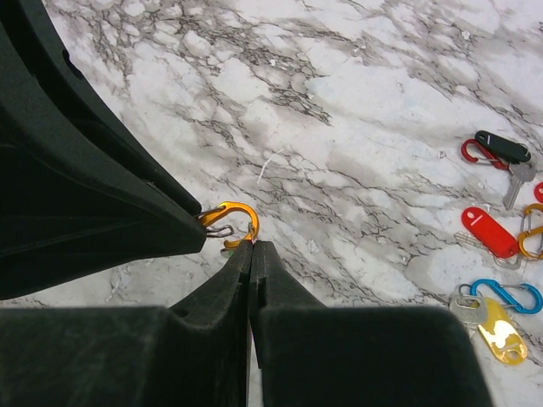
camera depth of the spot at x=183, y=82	337 millimeters
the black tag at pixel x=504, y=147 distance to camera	294 millimeters
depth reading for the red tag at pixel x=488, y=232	273 millimeters
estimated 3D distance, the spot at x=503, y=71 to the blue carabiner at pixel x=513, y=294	220 millimeters
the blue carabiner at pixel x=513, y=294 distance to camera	259 millimeters
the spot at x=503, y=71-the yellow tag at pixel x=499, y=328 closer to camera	The yellow tag at pixel x=499, y=328
